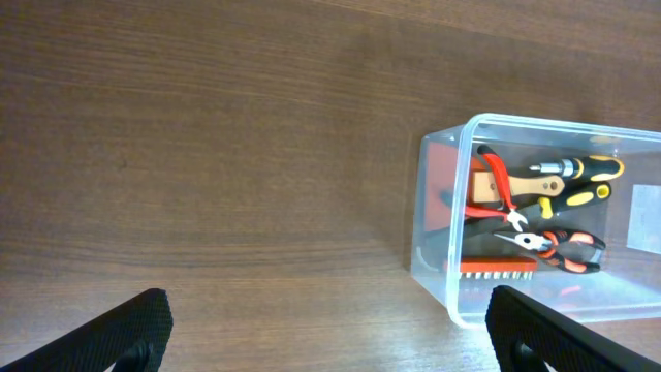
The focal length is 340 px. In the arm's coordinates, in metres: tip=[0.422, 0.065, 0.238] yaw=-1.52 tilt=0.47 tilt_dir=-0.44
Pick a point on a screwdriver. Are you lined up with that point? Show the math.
Screwdriver: at (595, 168)
Spot straight below the gripper: (271, 208)
Error right in the picture ≈ 0.382 m
Error up in the picture ≈ 0.045 m
Picture right, in the arm's axes = (cos(yaw), sin(yaw)) = (cos(-1.52), sin(-1.52)) = (0.051, -0.999)
Picture up, in the arm's axes = (-sin(yaw), cos(yaw)) = (0.999, 0.051)
Move = error right × picture right + error up × picture up = 0.382 × (0.051, -0.999) + 0.045 × (0.999, 0.051) = (0.064, -0.379) m
Target = tip + move = (0.422, 0.065) + (0.064, -0.379) = (0.486, -0.314) m
Distance to move = √(0.064² + (-0.379)²) = 0.384 m
Lined up (within 0.02 m)? 0.384 ≥ 0.02, so no
